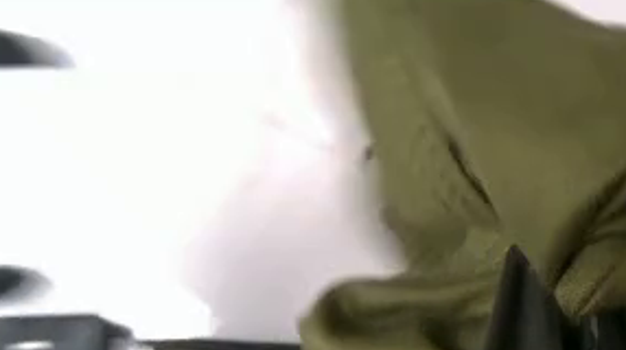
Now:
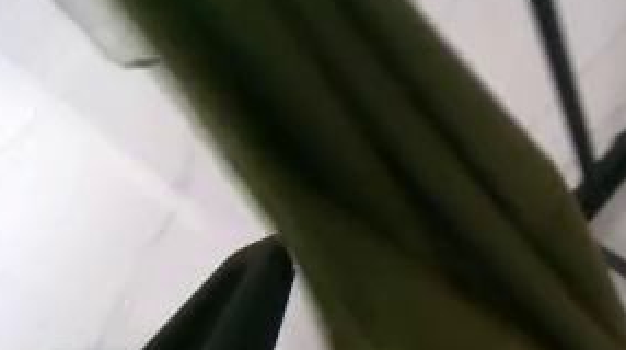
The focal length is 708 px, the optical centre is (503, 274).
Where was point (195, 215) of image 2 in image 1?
[102, 175]
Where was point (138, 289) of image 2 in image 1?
[60, 251]
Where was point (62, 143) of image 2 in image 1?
out of view
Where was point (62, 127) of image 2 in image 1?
out of view
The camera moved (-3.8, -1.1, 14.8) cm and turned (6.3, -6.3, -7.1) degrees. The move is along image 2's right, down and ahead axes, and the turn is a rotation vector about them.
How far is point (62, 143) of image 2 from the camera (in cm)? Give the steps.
Same point in image 1: out of view, so can't triangulate
Estimated depth ≈ 121.7 cm
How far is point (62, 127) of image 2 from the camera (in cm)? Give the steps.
Same point in image 1: out of view, so can't triangulate
Estimated depth ≈ 123.4 cm
